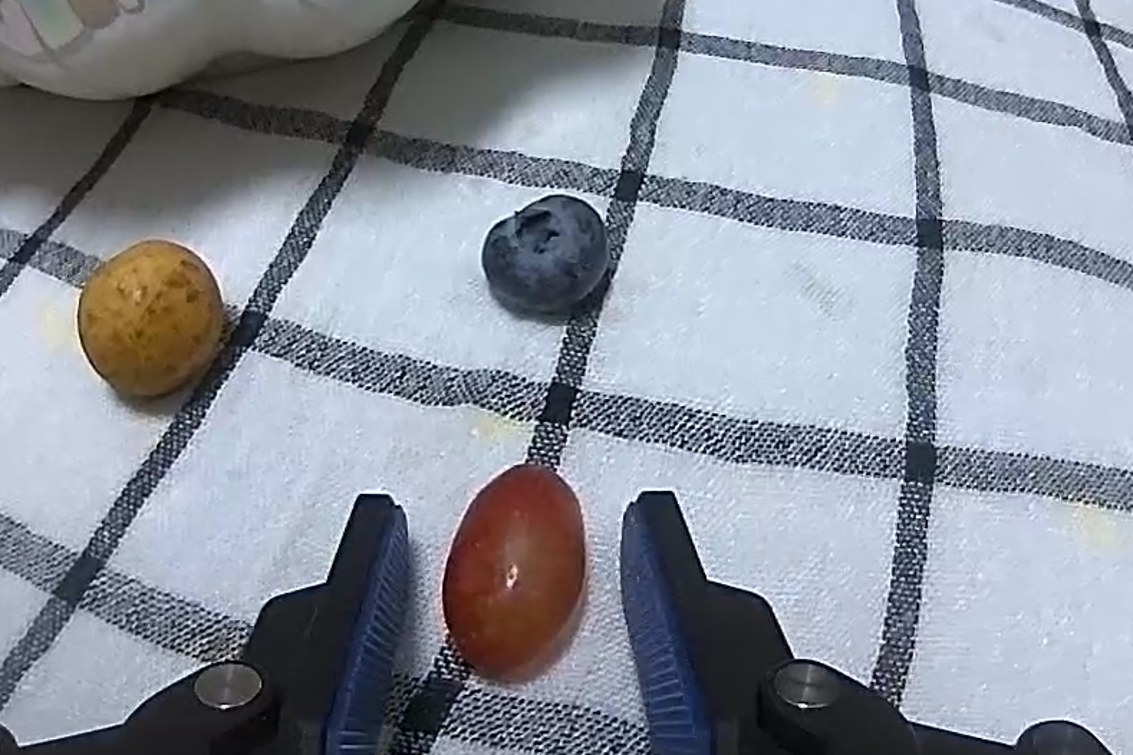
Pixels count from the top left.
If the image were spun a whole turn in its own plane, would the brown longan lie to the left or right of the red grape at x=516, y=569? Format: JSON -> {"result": "left"}
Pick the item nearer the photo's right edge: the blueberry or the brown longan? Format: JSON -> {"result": "the blueberry"}
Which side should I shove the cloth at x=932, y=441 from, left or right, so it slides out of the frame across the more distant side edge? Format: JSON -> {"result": "right"}
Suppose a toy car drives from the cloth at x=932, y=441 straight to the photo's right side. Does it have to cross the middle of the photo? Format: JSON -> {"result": "no"}
